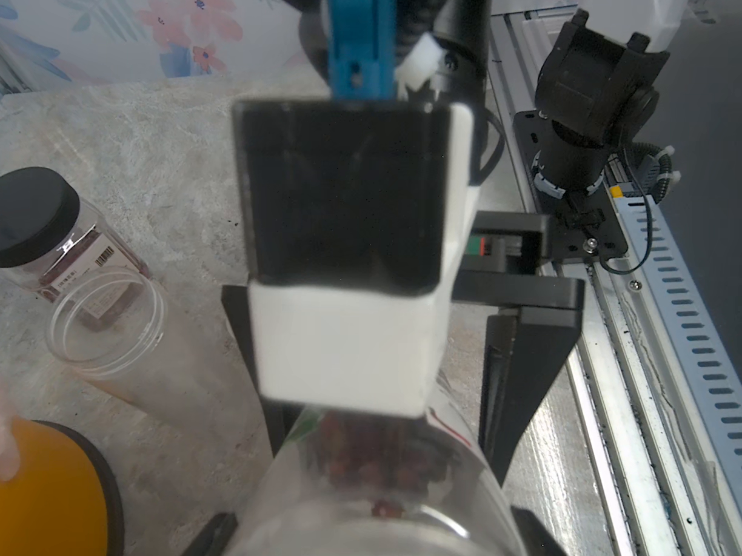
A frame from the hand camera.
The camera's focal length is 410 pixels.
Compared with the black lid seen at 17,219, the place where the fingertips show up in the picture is lower.
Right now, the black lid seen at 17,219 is 37 centimetres from the gripper tips.
